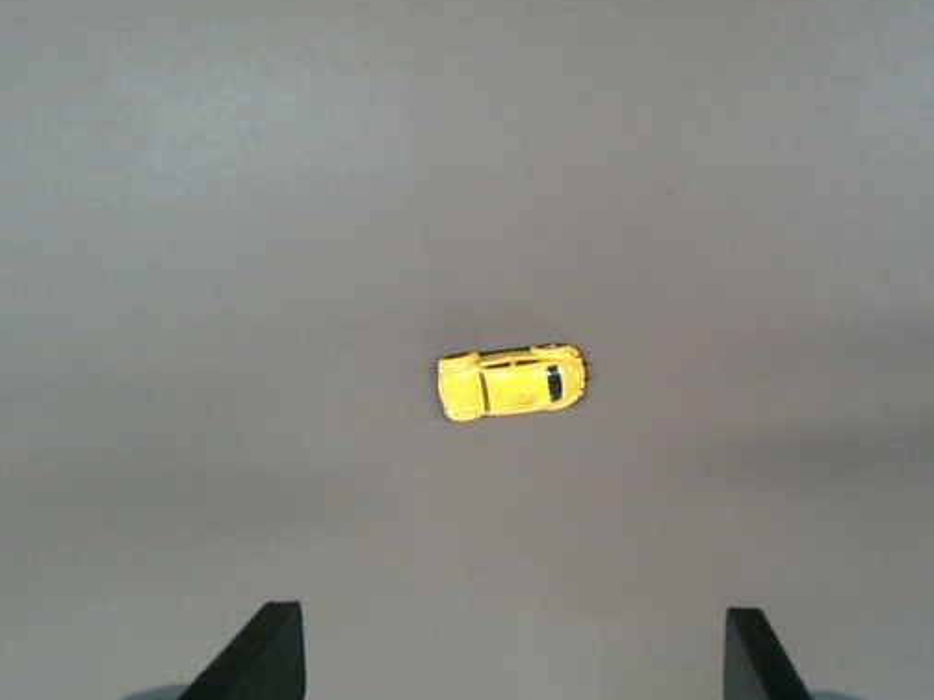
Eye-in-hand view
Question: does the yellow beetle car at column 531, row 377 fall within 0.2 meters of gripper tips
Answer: No

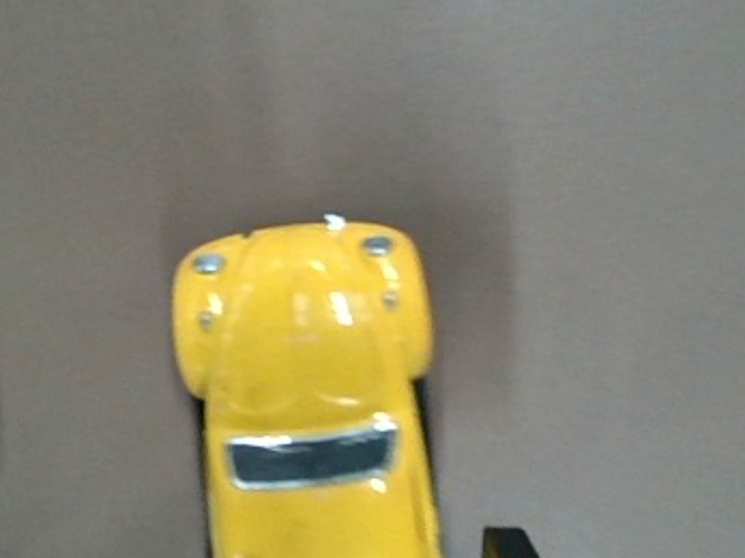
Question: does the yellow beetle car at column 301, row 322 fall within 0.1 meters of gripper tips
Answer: Yes

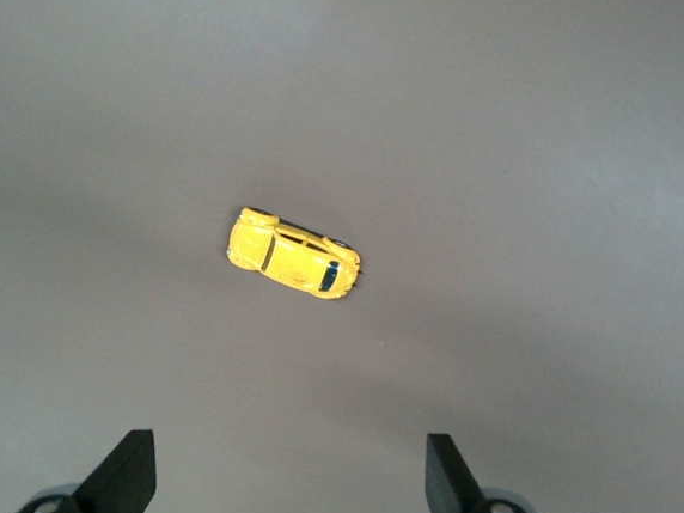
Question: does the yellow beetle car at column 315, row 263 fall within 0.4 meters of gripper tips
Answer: Yes

